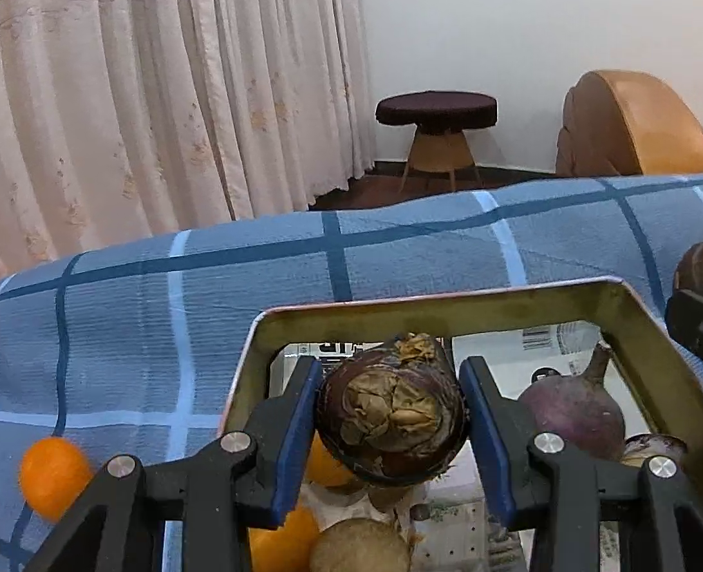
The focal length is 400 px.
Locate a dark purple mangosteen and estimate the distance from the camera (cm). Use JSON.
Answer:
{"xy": [390, 416], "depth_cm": 9.3}

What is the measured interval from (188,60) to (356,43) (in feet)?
4.231

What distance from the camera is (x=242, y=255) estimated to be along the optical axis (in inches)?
9.48

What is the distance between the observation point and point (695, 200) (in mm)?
231

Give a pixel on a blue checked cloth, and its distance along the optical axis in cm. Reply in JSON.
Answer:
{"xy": [125, 324], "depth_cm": 23.2}

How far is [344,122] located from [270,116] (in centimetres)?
68.8

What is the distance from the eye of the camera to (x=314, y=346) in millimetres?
218

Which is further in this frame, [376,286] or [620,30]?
[620,30]

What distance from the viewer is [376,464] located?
0.308 ft

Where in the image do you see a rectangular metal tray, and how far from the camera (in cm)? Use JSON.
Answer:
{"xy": [448, 301], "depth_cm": 19.8}

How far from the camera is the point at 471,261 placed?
0.756 ft

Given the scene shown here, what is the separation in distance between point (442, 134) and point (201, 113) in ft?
3.818

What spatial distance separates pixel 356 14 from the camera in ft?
6.296

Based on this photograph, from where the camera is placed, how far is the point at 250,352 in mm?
184

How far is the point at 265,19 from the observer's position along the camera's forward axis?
1369 millimetres

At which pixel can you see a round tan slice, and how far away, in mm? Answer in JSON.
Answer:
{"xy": [360, 561], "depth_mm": 108}

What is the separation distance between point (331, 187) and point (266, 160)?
24.96 inches

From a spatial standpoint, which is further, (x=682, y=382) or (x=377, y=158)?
(x=377, y=158)

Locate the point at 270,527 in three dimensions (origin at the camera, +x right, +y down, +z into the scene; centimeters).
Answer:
(-1.7, 4.8, 6.8)

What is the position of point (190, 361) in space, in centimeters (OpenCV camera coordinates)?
(-10.0, 4.7, 22.9)

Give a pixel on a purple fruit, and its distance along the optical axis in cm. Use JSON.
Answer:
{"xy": [573, 411], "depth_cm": 12.4}
